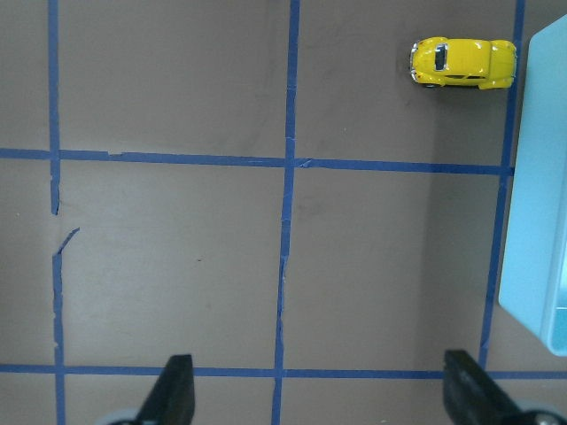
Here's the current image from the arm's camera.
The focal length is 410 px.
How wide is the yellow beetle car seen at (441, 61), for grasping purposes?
~43 mm

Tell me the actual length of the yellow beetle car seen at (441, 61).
~100 mm

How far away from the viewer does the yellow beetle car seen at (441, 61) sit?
~397 mm

